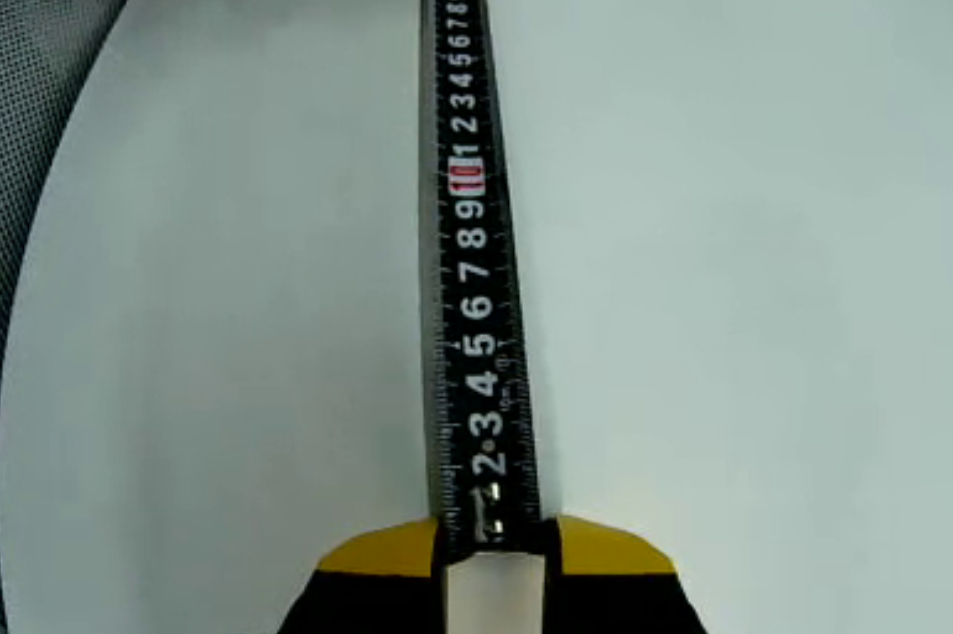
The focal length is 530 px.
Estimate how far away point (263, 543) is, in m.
0.123
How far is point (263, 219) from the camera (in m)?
0.162
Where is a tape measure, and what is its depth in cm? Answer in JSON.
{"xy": [476, 362], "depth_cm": 12.6}
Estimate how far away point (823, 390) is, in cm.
13.9
